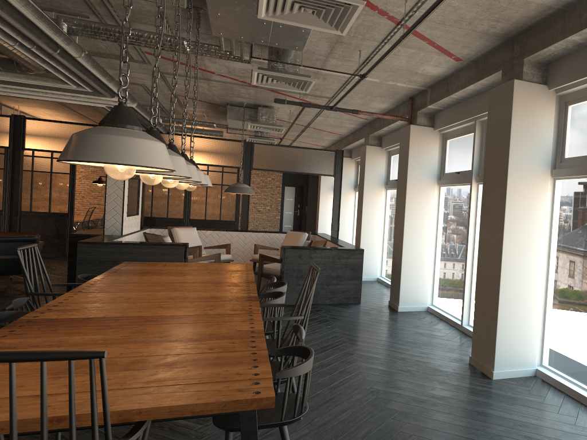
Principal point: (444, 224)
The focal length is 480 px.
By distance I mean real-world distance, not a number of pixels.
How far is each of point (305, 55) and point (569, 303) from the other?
385 centimetres

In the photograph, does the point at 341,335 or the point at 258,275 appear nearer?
the point at 341,335

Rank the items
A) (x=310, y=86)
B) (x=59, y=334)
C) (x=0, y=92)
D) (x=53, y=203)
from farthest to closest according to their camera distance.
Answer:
(x=53, y=203) → (x=0, y=92) → (x=310, y=86) → (x=59, y=334)

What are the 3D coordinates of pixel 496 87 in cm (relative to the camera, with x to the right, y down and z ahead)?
(48, -129, 448)

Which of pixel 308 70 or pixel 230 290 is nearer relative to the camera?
pixel 230 290

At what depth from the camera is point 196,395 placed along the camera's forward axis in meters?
1.62

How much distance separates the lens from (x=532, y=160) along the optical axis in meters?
4.31

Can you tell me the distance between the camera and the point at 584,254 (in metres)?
4.04

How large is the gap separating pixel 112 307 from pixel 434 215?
4644 mm

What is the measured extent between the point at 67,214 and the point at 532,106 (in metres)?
10.4

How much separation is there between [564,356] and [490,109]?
238 cm

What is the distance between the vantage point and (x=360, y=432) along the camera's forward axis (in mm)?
3097

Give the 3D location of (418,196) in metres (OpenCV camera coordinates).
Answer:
(-0.38, -0.41, 6.86)

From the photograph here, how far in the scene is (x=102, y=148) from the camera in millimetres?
1602

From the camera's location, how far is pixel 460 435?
3150 mm

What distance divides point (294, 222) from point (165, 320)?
15.8m

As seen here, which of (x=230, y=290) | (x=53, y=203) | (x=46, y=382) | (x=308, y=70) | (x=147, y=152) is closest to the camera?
(x=46, y=382)

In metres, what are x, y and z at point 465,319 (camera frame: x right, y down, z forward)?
(0.27, 1.18, 5.93)

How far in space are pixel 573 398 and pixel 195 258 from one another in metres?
5.60

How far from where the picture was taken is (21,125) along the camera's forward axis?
882 centimetres

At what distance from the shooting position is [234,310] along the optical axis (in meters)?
2.88

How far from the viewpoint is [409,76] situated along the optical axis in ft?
19.2
